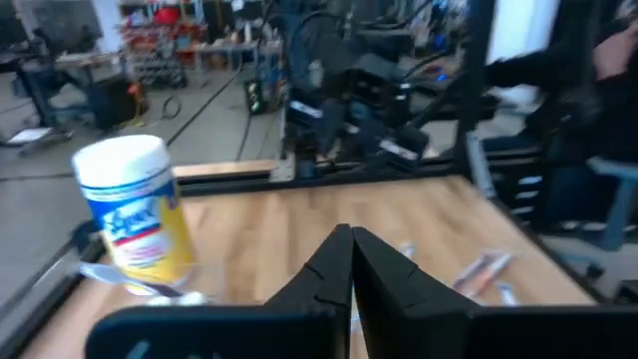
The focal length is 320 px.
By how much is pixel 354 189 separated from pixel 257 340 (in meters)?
0.663

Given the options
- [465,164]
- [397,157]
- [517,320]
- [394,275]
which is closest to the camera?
[517,320]

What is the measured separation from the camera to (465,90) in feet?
2.157

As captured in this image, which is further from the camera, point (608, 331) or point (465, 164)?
point (465, 164)

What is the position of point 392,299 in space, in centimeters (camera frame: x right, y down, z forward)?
(1.4, 2.3, 6.4)

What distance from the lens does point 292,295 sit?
0.062 meters

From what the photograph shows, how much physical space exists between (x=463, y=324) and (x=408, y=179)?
2.336 feet

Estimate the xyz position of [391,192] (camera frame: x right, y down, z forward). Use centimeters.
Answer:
(14.6, 2.1, 67.9)

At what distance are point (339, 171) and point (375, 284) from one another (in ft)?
2.119

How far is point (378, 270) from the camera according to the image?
0.074 metres

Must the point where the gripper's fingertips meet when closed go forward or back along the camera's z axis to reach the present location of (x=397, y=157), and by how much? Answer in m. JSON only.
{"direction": "forward", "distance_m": 0.304}

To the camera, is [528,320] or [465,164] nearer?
[528,320]

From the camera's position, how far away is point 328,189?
0.700 meters

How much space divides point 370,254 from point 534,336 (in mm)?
49

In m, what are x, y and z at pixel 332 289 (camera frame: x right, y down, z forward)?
(0.002, 0.021, 0.064)

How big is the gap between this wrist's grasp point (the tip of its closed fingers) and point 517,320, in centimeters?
7.5

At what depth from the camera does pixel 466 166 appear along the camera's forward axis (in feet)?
2.361

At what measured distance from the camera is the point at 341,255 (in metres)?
0.082

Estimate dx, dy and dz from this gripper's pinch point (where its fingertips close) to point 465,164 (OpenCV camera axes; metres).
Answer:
(0.309, -0.061, 0.609)

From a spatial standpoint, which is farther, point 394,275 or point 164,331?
point 394,275

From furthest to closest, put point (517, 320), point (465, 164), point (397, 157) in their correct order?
point (465, 164) > point (397, 157) > point (517, 320)

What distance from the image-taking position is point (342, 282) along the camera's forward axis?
0.068 m

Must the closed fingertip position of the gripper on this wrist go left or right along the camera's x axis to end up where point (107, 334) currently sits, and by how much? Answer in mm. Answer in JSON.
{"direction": "left", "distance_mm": 34}

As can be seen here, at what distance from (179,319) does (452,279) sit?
0.481 meters

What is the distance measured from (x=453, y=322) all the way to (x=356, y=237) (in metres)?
0.054

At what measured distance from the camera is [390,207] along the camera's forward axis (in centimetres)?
62.8

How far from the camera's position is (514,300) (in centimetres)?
41.0
